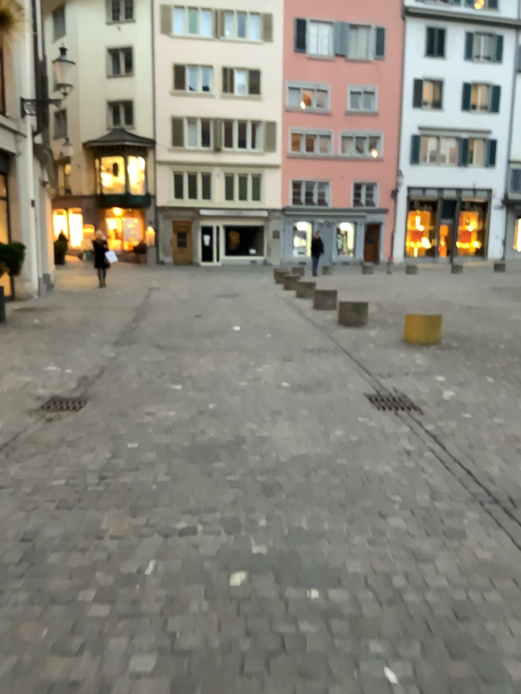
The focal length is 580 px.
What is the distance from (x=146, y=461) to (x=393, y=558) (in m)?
1.71

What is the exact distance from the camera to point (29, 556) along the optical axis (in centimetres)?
255

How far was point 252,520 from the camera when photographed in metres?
2.89

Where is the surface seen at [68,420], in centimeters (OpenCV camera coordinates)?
(-150, 63, 455)

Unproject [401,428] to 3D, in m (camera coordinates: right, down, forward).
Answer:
(1.10, 0.69, 4.53)

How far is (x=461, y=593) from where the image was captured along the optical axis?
2334 millimetres

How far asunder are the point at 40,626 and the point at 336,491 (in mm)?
1724

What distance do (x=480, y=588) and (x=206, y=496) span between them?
1437 millimetres

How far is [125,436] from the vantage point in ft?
13.6

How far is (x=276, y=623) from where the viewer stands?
2.10 meters

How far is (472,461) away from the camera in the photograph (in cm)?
385

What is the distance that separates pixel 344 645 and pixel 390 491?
4.65ft

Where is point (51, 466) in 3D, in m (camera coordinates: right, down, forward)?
(-1.28, 0.78, 3.60)

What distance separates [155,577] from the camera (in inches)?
93.2

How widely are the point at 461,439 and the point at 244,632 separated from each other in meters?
2.74

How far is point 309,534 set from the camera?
2.77m

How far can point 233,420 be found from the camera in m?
4.56
